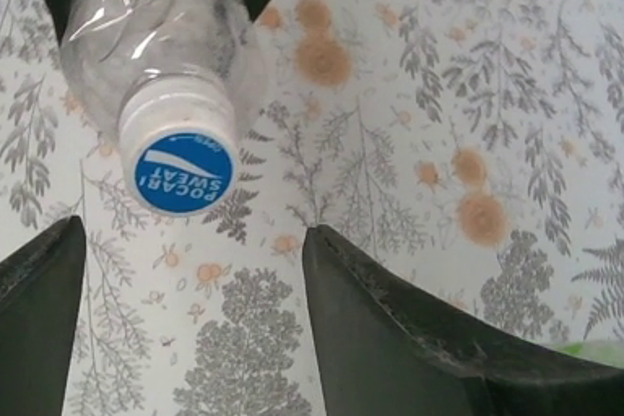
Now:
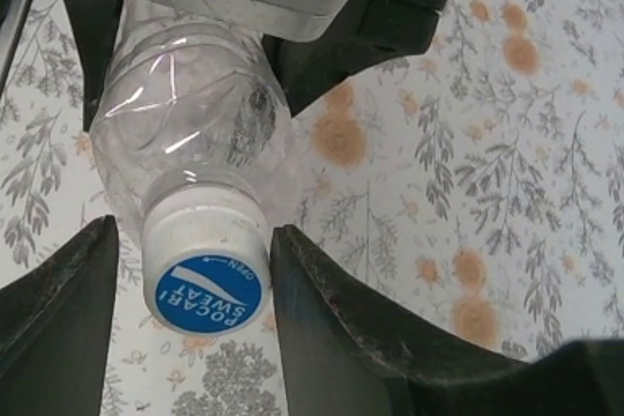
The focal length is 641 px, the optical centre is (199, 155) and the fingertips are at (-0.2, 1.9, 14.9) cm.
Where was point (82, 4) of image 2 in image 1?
out of view
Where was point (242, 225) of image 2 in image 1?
[203, 105]
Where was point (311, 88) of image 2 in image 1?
out of view
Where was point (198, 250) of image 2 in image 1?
[164, 131]
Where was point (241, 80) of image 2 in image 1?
out of view
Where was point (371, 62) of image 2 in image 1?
out of view
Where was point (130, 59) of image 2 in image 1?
out of view
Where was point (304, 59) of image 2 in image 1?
out of view
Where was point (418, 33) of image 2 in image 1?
out of view
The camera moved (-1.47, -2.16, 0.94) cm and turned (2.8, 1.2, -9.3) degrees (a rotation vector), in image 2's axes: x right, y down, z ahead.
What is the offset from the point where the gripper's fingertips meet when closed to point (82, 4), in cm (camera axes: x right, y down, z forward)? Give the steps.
Same point in image 1: out of view, so can't triangulate
Depth by eye ≈ 19.7 cm
Right of the camera = (x - centre x) * depth / focal length = (82 - 199) * 19.7 / 641 = -3.6 cm
Down from the camera = (y - centre y) * depth / focal length = (4 - 155) * 19.7 / 641 = -4.6 cm
From the fingertips = (right, down, depth) - fingertips = (-3.6, -4.6, 19.7) - (-0.2, 1.9, 14.9) = (-3.4, -6.5, 4.8) cm
Is that point where the fingertips would close? no
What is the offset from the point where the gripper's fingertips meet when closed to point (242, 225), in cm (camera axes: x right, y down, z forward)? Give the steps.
Same point in image 1: (203, 105)
Lens distortion: small
Corrected for the turn = (203, 105) rotated by (-2.8, -1.2, 9.3) degrees = (195, 136)
Disparity in y = 136 - 225 = -89 px
Pixels from centre = 136 - 155 = -19 px
Depth = (focal length * move down - pixels from centre * move ahead) / disparity = (641 * (-2.16) - (-19) * 0.94) / (-89) = (-1384.56 - (-17.86)) / (-89) = -1366.7 / (-89) = 15.4 cm
Right of the camera = (x - centre x) * depth / focal length = (242 - 199) * 15.4 / 641 = 1.0 cm
Down from the camera = (y - centre y) * depth / focal length = (225 - 155) * 15.4 / 641 = 1.7 cm
From the fingertips = (right, down, depth) - fingertips = (1.0, 1.7, 15.4) - (-0.2, 1.9, 14.9) = (1.2, -0.2, 0.5) cm
Is that point where the fingertips would close? yes
